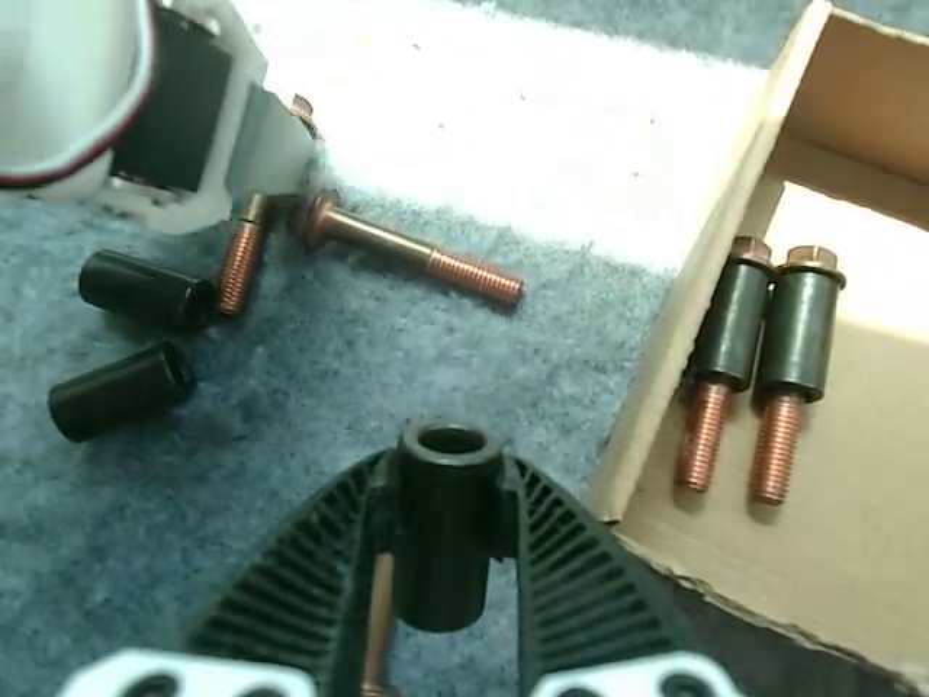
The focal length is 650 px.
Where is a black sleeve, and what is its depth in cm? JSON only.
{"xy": [443, 530], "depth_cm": 11.2}
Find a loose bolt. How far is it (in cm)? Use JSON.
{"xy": [408, 251], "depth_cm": 20.0}
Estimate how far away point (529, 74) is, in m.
0.230
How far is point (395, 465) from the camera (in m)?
0.117
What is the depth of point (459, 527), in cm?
11.3
